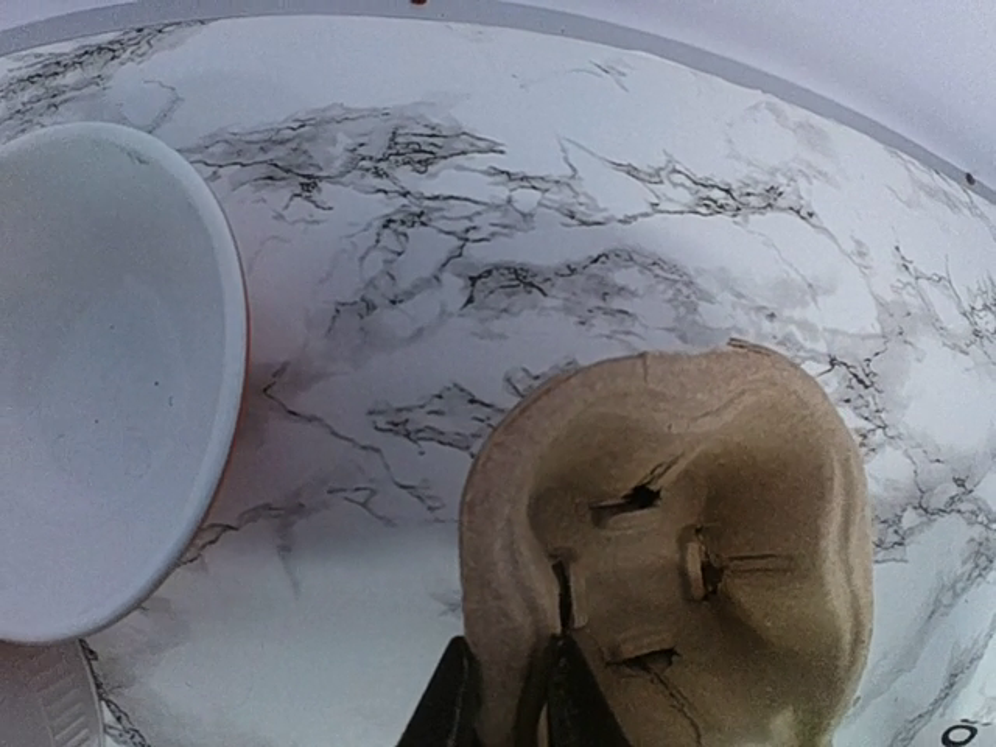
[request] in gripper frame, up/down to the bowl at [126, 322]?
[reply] 5.2 cm up
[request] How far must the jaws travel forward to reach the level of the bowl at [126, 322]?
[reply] approximately 5.6 cm
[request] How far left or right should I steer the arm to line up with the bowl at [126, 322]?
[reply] 11.0 cm to the left
